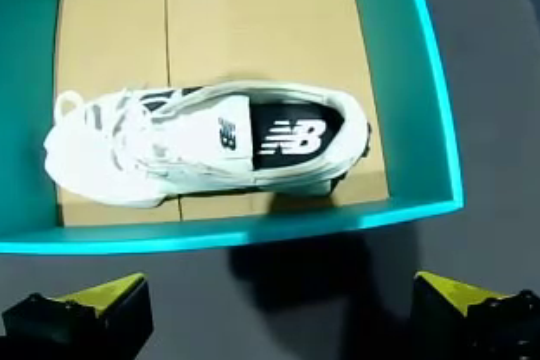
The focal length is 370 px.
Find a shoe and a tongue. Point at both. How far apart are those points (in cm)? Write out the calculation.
Shoe: pixel (125, 147), depth ~ 26.8 cm
Tongue: pixel (210, 135), depth ~ 25.8 cm
Difference across the image ~ 7.1 cm
Depth difference = 26.8 - 25.8 = 1.0 cm
Straight-line distance = sqrt(difference across the image**2 + depth difference**2) = sqrt(7.1**2 + 1.0**2) = 7.2 cm
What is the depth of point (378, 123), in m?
0.370
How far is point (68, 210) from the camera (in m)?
0.344
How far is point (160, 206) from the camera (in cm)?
35.2
